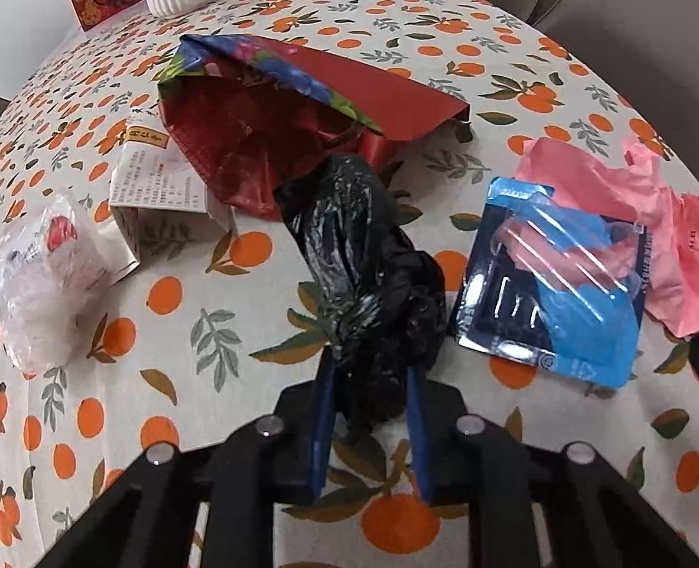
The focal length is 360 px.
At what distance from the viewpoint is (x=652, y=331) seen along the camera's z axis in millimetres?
129

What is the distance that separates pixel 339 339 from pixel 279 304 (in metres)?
0.058

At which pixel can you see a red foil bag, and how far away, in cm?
(280, 132), 16.5 cm

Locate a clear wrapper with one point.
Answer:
(38,280)

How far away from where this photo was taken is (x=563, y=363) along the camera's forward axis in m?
0.117

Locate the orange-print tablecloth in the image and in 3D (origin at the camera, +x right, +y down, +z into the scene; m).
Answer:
(162, 369), at (-0.084, 0.038, 0.144)

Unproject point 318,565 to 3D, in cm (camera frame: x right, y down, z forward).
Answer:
(-1.3, 10.3, 10.3)

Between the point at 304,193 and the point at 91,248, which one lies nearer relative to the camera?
the point at 304,193

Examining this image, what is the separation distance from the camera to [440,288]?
11.4 cm

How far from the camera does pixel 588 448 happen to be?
0.061 m

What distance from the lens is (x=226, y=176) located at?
0.161 metres

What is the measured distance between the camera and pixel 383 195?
0.100m

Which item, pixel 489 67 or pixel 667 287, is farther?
pixel 489 67

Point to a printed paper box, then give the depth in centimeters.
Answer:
(156, 185), 14.7 centimeters

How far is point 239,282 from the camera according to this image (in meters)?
0.161

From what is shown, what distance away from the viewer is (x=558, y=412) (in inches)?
4.74

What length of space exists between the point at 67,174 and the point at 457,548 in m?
0.354

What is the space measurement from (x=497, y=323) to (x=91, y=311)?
7.74 inches

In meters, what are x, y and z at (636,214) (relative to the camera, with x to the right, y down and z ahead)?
(0.117, -0.027, 0.113)

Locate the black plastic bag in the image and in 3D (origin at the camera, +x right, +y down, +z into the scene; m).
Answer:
(369, 268), at (0.006, -0.004, 0.101)

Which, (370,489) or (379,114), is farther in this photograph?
(379,114)

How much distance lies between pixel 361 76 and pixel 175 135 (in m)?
0.091
